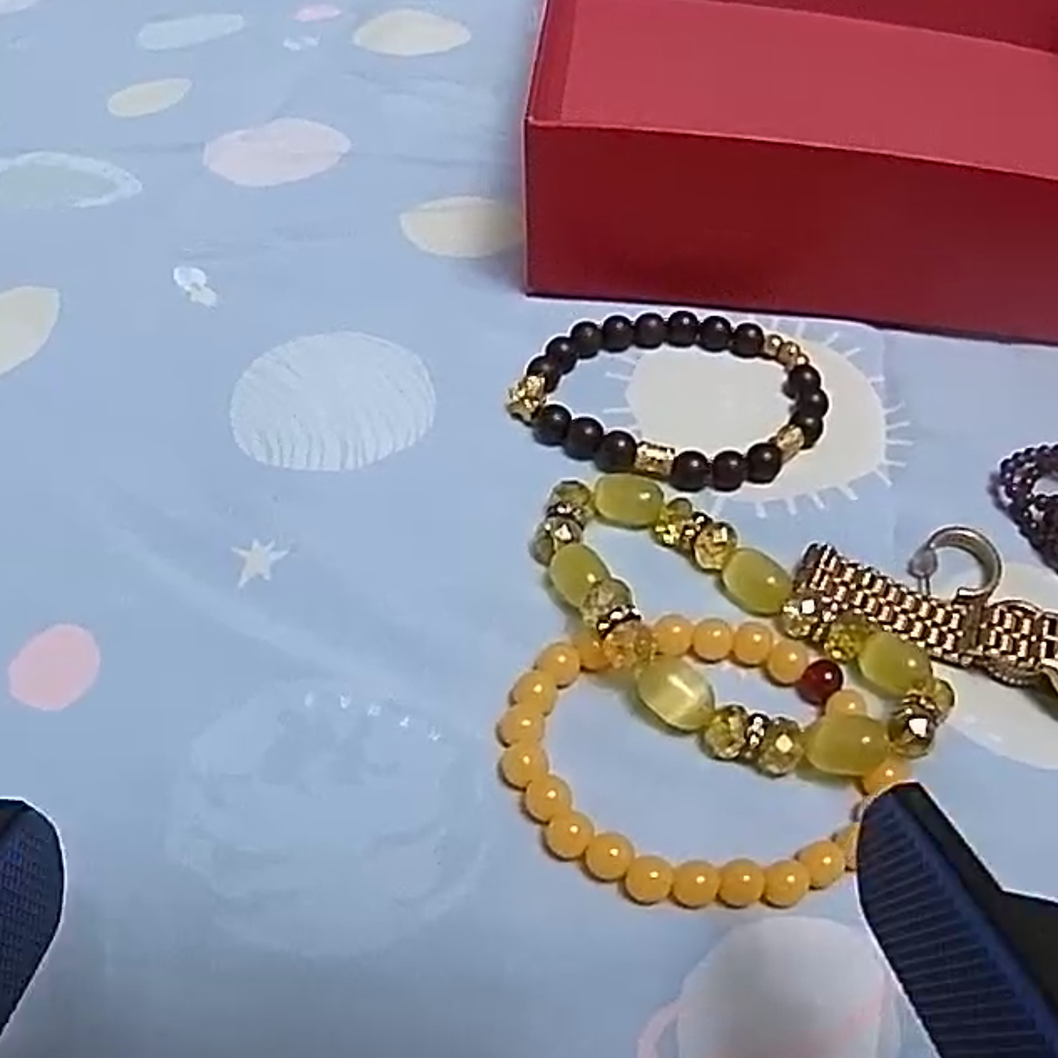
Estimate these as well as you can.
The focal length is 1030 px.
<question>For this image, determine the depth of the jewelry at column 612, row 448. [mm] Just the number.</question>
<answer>209</answer>
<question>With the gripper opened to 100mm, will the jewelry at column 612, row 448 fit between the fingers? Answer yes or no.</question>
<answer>Yes</answer>
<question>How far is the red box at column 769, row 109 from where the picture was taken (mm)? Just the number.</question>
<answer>325</answer>
